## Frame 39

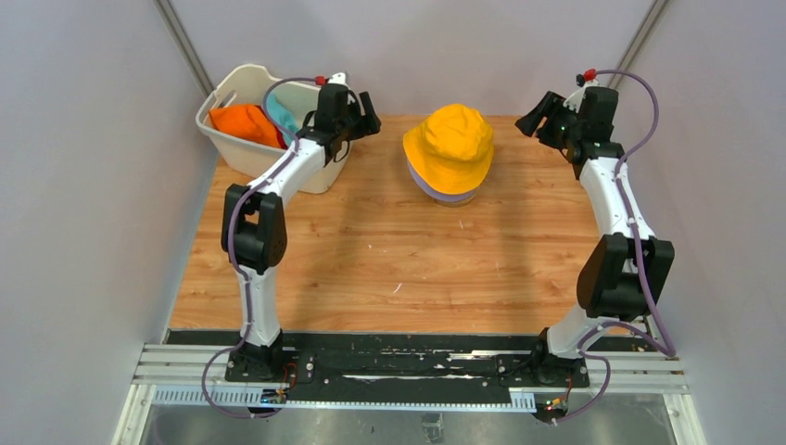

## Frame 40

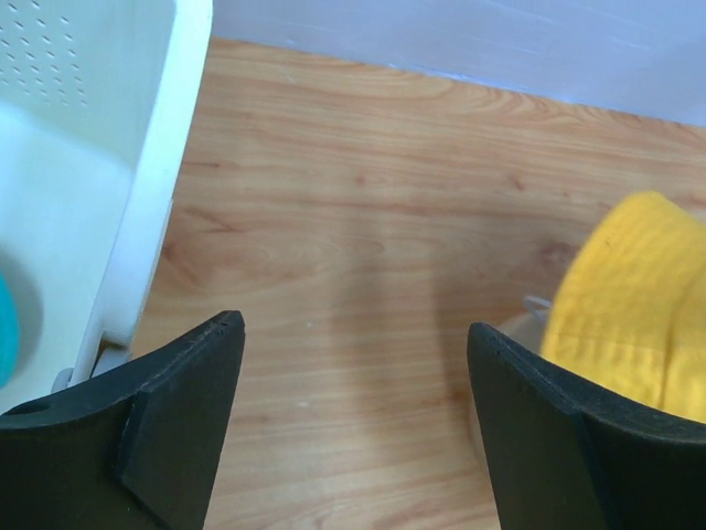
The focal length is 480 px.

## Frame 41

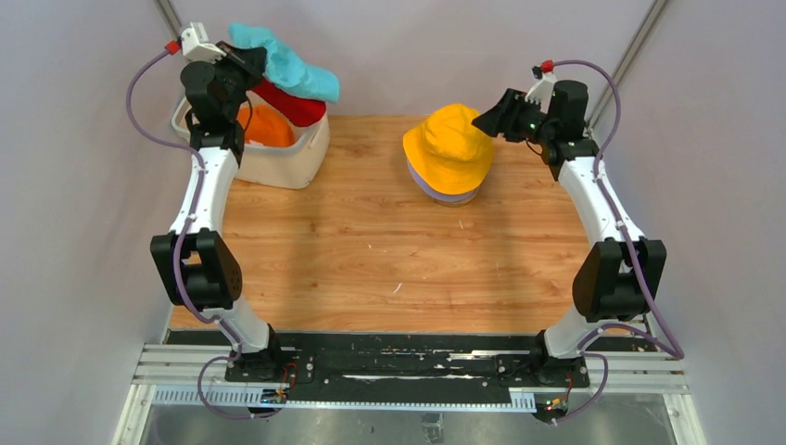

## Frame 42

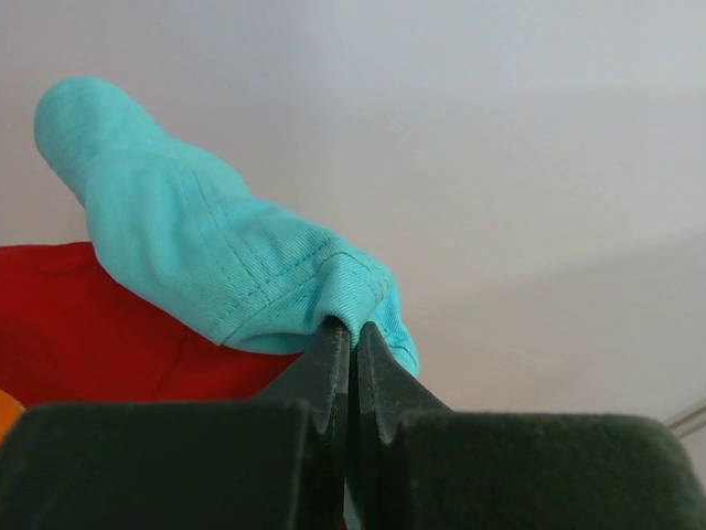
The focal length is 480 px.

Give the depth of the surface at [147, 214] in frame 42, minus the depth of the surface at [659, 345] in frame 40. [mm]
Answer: -46
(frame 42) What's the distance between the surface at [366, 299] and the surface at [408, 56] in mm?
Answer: 253
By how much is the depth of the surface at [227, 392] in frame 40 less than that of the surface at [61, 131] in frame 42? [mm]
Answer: 21
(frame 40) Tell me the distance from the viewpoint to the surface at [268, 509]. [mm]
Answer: 291
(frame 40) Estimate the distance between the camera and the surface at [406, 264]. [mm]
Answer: 359
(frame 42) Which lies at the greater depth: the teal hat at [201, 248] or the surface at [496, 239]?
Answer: surface at [496, 239]
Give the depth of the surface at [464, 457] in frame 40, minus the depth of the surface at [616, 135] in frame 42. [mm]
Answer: -58
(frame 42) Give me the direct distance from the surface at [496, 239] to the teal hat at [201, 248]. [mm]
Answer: 374
